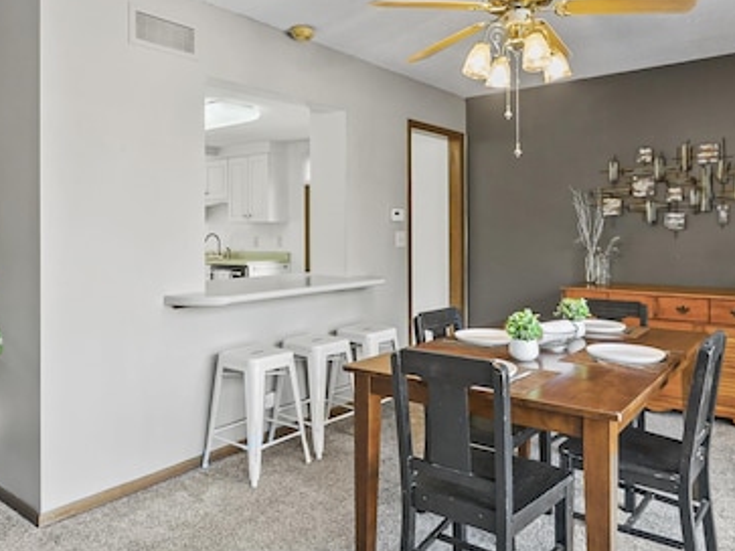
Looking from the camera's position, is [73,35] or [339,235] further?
[339,235]

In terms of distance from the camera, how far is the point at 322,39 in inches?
153

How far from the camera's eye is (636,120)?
4.69 metres

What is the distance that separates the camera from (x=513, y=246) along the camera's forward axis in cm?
534

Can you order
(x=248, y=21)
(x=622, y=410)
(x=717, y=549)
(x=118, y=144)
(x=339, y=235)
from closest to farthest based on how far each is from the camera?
(x=622, y=410) → (x=717, y=549) → (x=118, y=144) → (x=248, y=21) → (x=339, y=235)

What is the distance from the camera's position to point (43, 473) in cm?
274

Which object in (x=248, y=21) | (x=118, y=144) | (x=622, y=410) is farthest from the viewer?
(x=248, y=21)

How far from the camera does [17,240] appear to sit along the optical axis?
2795 mm

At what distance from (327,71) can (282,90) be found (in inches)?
18.0

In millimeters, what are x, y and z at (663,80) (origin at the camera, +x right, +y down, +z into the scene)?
(2171, -1442, 4563)

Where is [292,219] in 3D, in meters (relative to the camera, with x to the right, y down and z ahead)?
(-0.92, -0.69, 7.62)

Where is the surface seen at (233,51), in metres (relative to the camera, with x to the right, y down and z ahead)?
(-0.75, -1.26, 3.44)

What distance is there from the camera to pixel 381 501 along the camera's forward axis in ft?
9.58

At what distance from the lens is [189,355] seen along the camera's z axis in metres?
3.33

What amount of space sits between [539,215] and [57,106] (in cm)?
375

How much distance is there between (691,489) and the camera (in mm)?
2124

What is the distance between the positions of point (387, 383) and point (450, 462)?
1.27 ft

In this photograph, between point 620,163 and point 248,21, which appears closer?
point 248,21

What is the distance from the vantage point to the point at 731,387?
398 cm

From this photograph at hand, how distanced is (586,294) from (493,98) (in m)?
1.96

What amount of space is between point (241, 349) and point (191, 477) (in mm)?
704

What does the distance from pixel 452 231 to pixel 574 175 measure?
3.70 feet
